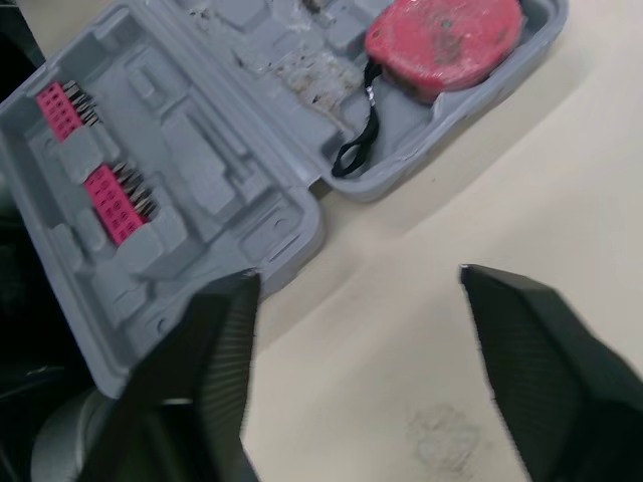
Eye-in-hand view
**Between pixel 240,297 and pixel 62,224, what's closest to the camera?**
Pixel 240,297.

**Pixel 396,401 closer than 300mm to the lens? Answer yes or no.**
Yes.

**Is pixel 519,89 more than 300mm from where the picture was taken? Answer yes or no.**
No.

**how far away is pixel 431,49 from the camera in this shot
Give it in millimetres.**
~166mm.

**Say the depth of pixel 376,153. Give it in millimetres.**
~170mm.

